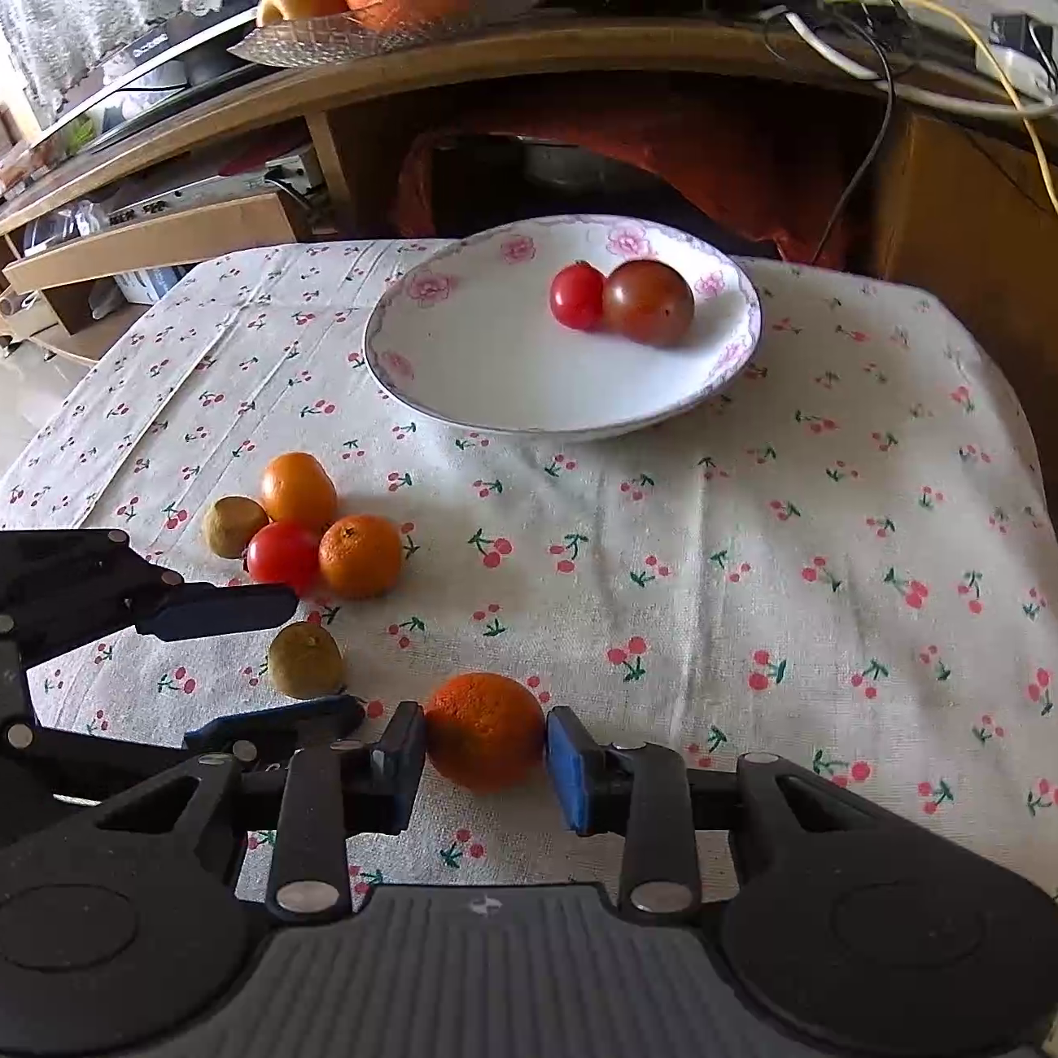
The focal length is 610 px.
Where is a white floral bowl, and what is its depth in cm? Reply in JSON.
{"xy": [466, 343], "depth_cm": 29.1}
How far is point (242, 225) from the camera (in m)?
0.404
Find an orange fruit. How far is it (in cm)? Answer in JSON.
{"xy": [484, 721], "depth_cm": 13.1}
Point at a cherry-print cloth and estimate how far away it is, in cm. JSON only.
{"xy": [819, 567], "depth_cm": 19.5}
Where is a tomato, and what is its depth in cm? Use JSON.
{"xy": [579, 284], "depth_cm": 26.8}
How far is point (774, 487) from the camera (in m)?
0.219
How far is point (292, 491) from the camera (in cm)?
23.0
